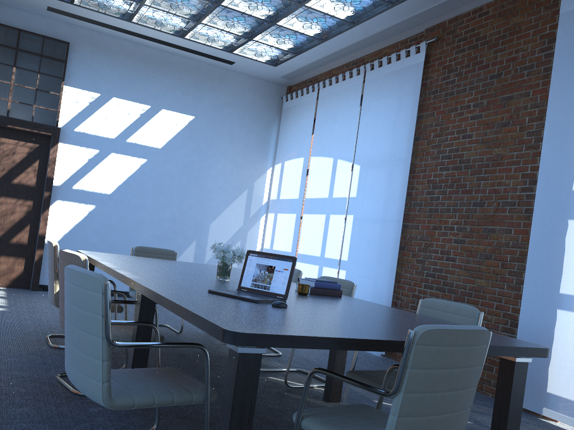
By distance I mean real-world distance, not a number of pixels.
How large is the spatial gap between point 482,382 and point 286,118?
5.96 m

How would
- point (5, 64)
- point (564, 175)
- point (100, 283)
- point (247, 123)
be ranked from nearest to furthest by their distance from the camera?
point (100, 283) < point (564, 175) < point (5, 64) < point (247, 123)

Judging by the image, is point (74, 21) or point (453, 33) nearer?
point (453, 33)

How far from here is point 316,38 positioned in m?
7.75

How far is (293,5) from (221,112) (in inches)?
123

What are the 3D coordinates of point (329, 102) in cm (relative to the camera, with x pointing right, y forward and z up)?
(65, 857, 170)

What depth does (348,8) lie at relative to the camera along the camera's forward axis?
6.69 meters

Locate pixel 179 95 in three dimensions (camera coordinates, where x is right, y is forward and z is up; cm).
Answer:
(-176, 930, 195)

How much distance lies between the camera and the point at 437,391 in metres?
2.17

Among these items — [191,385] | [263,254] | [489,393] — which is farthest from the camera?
[489,393]

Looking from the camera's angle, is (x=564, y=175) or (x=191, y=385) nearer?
(x=191, y=385)

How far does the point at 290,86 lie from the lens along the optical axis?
33.2ft

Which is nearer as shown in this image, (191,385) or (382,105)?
(191,385)

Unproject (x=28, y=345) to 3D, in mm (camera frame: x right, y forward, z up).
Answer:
(-2229, 4813, -1126)

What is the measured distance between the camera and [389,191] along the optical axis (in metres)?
6.91

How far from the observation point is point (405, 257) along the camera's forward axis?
21.5 ft

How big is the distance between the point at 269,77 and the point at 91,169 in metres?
3.36

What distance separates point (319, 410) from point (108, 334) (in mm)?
1020

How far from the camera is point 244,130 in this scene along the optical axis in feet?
32.3

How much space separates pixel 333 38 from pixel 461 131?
2.48m

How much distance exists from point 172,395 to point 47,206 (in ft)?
21.5

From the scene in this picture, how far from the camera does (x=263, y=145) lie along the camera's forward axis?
394 inches

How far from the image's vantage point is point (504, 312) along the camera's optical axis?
518 centimetres
